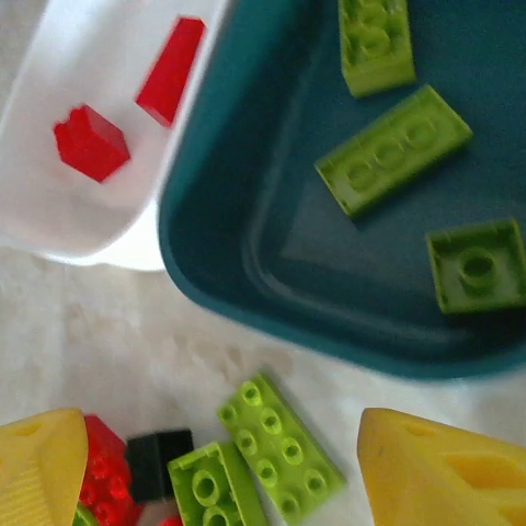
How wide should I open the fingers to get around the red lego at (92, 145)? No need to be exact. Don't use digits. two inches
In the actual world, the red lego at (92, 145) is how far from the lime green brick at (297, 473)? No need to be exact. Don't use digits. nine inches
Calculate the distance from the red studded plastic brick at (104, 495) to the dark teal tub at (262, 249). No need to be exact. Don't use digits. six inches
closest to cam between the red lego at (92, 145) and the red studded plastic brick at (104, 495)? the red studded plastic brick
